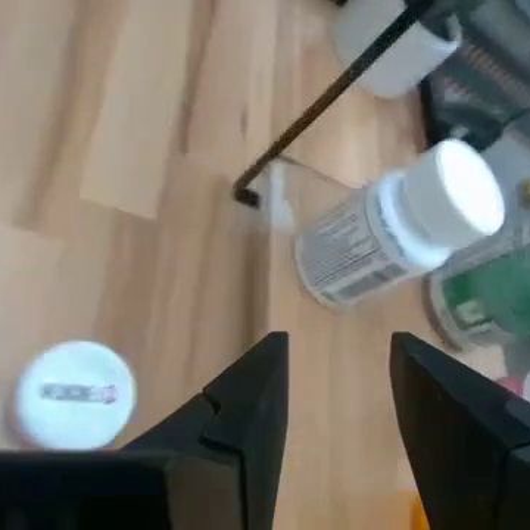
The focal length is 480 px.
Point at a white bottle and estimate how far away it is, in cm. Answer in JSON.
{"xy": [432, 208], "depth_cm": 18.8}
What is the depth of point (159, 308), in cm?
24.2
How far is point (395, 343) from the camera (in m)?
0.102
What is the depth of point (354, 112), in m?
0.412
